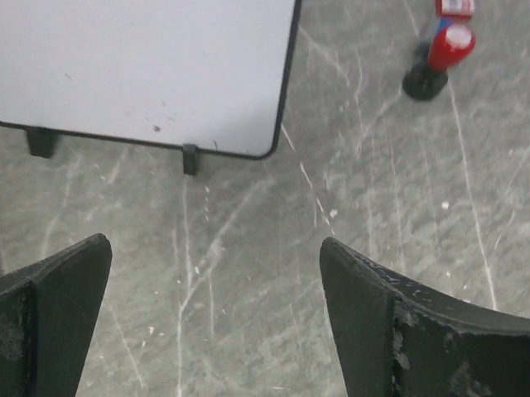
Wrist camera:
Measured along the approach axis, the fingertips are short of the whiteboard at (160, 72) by 20.3 cm.
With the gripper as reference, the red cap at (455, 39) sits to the right.
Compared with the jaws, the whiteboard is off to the left.
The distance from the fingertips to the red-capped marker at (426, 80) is 34.2 cm.
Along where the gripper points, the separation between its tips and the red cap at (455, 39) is 24.4 cm.
